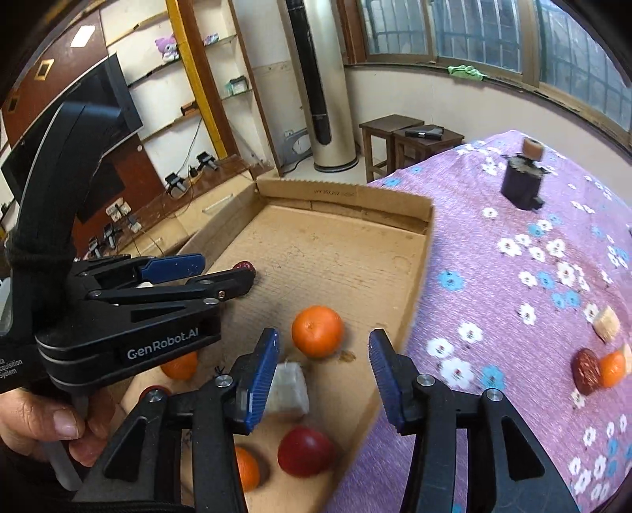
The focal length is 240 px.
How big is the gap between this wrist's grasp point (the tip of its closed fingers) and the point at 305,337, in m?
0.022

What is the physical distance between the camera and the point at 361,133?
5.926 feet

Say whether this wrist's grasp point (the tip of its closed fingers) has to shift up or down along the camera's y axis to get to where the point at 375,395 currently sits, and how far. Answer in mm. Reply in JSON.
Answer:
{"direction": "down", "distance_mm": 41}

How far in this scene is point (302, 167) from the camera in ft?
6.660

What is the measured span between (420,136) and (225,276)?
1.304 metres

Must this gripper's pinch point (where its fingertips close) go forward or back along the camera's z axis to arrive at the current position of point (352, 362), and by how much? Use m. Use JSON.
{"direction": "forward", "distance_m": 0.025}

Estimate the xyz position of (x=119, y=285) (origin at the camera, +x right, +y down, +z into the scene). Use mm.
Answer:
(-135, 9, 120)

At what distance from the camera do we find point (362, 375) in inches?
5.82

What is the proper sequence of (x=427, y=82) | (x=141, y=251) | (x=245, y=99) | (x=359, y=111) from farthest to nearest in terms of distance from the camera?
(x=359, y=111), (x=245, y=99), (x=141, y=251), (x=427, y=82)

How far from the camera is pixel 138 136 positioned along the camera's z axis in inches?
45.69

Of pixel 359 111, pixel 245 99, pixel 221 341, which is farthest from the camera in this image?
pixel 359 111

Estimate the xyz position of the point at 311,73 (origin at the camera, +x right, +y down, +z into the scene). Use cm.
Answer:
(-7.8, -135.1, 125.2)

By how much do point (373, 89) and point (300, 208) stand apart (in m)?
1.739

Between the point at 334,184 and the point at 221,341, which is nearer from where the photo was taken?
the point at 221,341

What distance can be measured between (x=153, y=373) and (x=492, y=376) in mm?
280

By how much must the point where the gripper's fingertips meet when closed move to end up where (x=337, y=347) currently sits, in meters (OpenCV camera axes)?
(0.008, 0.012, 0.021)

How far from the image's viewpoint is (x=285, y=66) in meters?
1.422

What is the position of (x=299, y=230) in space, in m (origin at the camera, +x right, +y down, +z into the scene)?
(-0.024, -0.043, 0.248)

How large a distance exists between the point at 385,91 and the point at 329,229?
1.699 metres

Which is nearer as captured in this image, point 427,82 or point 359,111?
point 427,82

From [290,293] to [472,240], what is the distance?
7.44 inches

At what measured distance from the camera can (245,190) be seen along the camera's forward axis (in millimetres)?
260

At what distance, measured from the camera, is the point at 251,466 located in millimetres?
101

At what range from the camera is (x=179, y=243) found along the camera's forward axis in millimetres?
1455

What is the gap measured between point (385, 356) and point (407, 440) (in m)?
0.083

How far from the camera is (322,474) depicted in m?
0.109

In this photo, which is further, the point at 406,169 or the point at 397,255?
the point at 406,169
